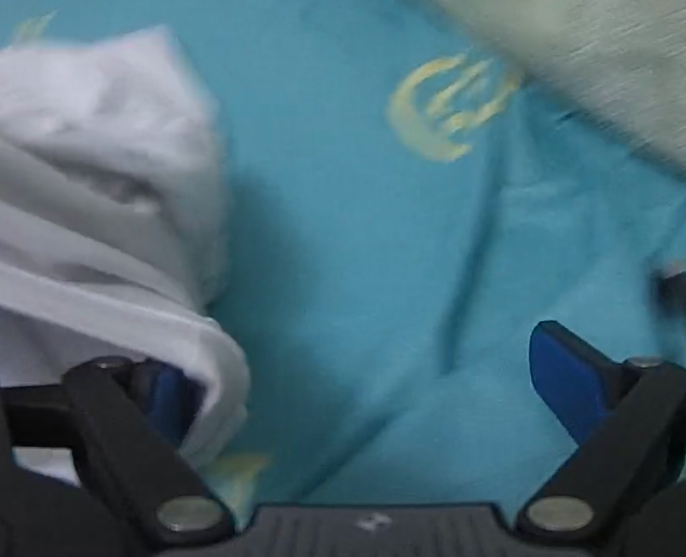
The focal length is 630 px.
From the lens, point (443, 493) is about 7.3 inches away.
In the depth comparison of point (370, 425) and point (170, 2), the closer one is point (370, 425).
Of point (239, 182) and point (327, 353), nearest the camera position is point (327, 353).
